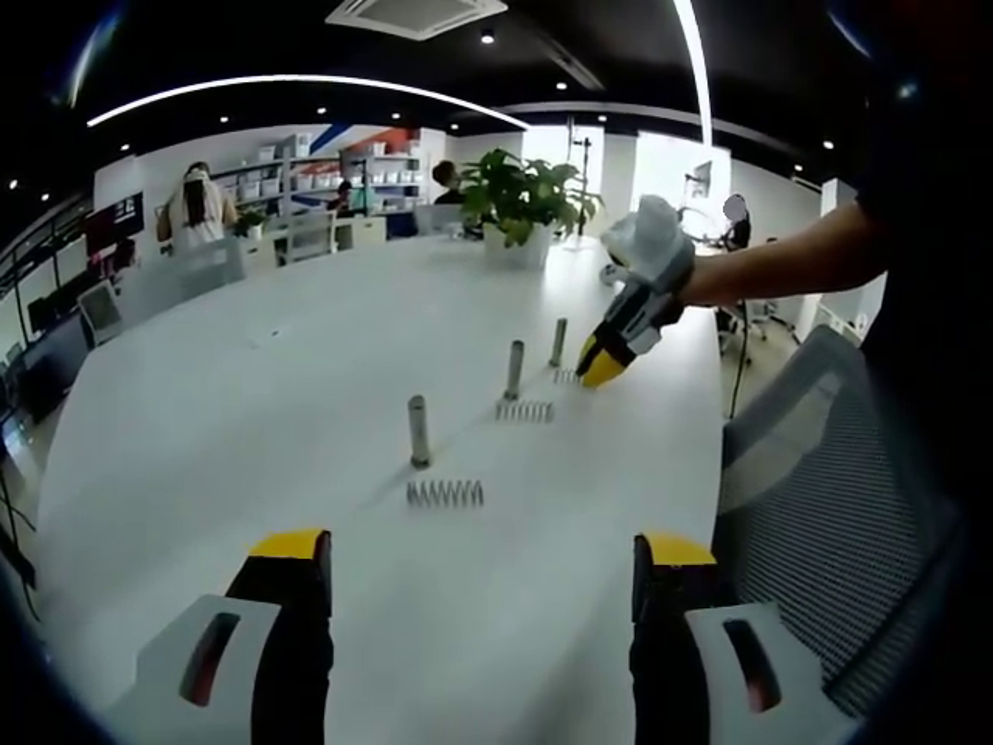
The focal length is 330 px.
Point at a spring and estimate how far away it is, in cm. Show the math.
Location: (422, 492)
Opposite edges: (407, 493), (483, 493)
Apparent span = 483 - 407 = 76 px
True span: about 5.4 cm
Distance = focal length * true span / apparent span = 330 * 5.4 / 76 = 23.4 cm
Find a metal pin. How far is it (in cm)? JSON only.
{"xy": [415, 407], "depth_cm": 21.2}
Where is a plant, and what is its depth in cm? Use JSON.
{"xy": [518, 194], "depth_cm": 72.0}
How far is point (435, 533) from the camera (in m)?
0.193
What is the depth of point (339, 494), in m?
0.210
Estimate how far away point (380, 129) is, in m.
4.200
